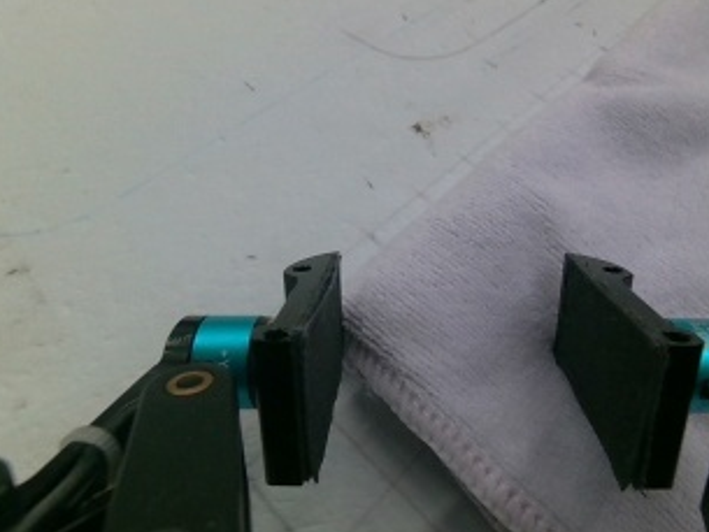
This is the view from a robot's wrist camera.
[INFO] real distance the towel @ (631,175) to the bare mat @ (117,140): 15 centimetres
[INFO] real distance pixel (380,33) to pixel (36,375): 15 centimetres
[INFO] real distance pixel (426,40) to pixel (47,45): 13 centimetres
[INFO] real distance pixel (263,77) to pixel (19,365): 11 centimetres
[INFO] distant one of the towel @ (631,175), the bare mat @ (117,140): The bare mat
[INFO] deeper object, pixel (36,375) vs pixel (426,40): Pixel (426,40)
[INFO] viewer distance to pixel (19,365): 12 centimetres
